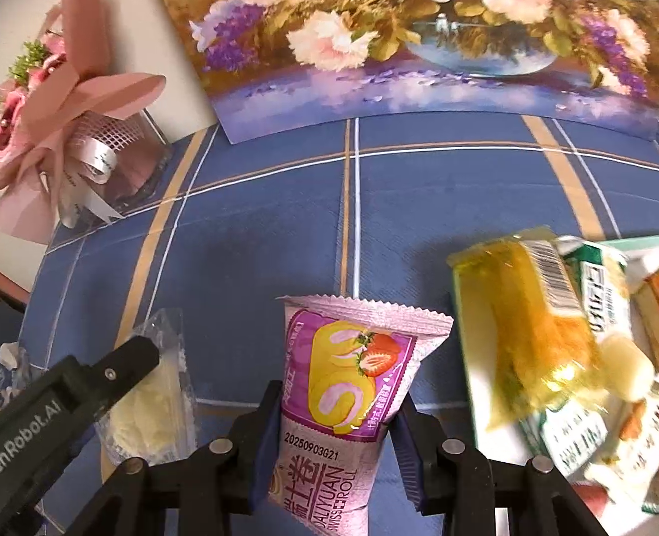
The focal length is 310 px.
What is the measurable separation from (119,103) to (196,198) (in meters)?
0.15

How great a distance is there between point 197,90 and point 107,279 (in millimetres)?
288

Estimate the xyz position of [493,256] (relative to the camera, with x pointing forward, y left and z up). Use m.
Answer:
(0.142, -0.084, 0.008)

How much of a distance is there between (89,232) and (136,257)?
191 mm

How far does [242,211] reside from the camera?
28.8cm

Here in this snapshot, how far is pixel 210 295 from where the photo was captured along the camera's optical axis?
248mm

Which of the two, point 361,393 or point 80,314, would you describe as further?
point 80,314

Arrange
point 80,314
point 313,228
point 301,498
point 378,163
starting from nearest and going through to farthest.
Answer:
point 301,498
point 313,228
point 378,163
point 80,314

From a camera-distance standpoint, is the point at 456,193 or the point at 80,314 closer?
the point at 456,193

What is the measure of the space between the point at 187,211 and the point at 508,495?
359 millimetres

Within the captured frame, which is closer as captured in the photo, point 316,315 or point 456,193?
point 316,315

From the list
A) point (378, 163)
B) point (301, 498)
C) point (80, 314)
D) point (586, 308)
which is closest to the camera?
point (301, 498)

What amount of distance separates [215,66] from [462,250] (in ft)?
1.05

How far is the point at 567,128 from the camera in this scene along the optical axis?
9.82 inches

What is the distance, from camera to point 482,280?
15.2 centimetres

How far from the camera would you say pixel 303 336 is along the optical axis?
10.0cm

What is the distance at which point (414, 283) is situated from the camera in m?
0.21

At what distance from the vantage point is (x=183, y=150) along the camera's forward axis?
0.40m

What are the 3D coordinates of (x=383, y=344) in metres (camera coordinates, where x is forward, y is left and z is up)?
(0.094, -0.017, -0.024)

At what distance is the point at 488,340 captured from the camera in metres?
0.14

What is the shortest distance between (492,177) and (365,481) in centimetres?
25.2

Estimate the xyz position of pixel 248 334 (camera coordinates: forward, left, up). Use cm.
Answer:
(22.0, 6.1, -4.9)

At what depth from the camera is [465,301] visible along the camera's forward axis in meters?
0.16
